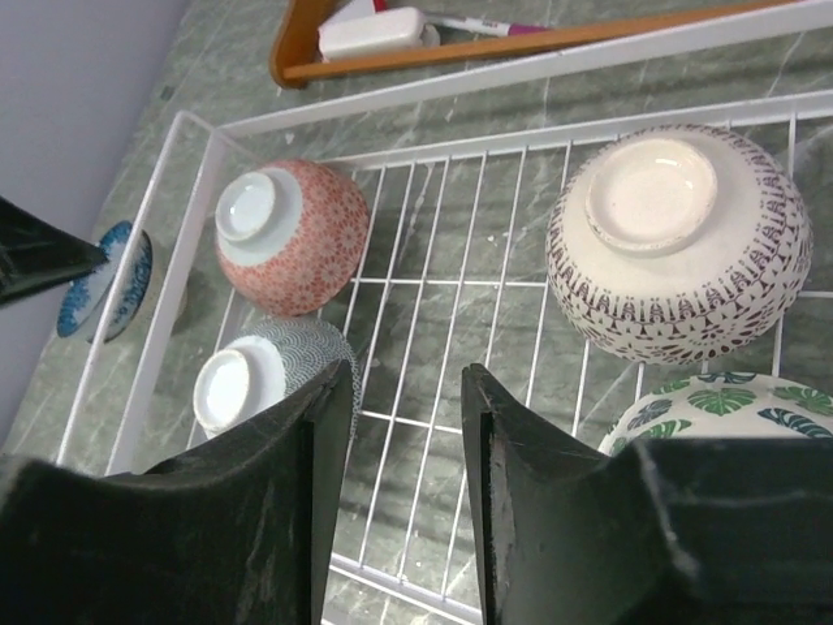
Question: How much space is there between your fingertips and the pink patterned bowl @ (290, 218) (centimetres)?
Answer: about 20.2cm

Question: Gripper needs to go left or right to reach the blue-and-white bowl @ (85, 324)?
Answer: left

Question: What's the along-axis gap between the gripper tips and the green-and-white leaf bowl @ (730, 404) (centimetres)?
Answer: about 1.0cm

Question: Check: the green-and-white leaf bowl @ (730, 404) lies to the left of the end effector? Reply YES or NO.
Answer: NO

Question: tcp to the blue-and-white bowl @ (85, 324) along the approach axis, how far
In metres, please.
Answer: about 0.177m

